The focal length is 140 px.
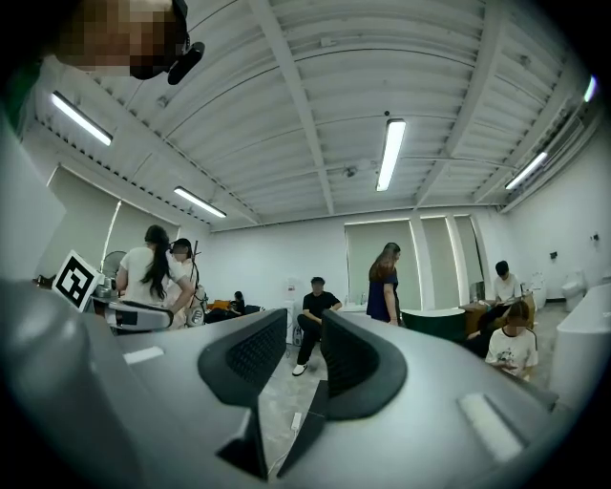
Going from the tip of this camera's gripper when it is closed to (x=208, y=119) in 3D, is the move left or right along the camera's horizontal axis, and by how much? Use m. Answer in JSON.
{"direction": "left", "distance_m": 1.086}

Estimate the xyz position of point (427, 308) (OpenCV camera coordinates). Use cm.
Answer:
(245.6, 135.0, 218.5)

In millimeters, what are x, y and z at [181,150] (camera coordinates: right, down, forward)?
(-1740, -1301, 1535)

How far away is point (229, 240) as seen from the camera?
13.362ft

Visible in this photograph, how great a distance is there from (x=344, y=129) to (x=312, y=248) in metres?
2.418

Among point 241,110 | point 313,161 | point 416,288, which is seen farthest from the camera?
point 416,288

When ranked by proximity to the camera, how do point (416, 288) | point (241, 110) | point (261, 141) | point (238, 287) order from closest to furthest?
point (241, 110) → point (261, 141) → point (416, 288) → point (238, 287)

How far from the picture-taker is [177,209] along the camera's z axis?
125.93 inches

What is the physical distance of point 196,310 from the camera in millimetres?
1045

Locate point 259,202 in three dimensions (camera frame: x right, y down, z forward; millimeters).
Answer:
(-939, -816, 3037)

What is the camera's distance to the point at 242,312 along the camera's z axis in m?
3.122

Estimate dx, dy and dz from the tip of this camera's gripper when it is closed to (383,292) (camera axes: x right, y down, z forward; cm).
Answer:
(85.1, 49.3, 124.9)

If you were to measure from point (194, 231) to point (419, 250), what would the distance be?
5881 mm

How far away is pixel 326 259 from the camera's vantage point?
317.2cm

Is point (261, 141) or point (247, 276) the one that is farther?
point (247, 276)

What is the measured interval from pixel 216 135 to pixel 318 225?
2.678 m

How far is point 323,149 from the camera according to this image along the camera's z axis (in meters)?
1.775

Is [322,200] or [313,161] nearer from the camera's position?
[313,161]

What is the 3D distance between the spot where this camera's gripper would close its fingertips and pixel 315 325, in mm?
2063

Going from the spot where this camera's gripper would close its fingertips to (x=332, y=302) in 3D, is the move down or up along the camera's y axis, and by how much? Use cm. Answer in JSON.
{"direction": "down", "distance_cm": 98.4}

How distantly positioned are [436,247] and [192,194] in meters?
4.954

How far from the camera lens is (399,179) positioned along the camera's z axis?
2216 mm

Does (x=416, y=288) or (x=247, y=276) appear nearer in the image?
(x=416, y=288)

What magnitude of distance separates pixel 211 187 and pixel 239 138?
1133 mm

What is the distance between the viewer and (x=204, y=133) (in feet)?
4.533

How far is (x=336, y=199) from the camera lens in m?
2.916

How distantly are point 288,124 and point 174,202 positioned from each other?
337.3 cm
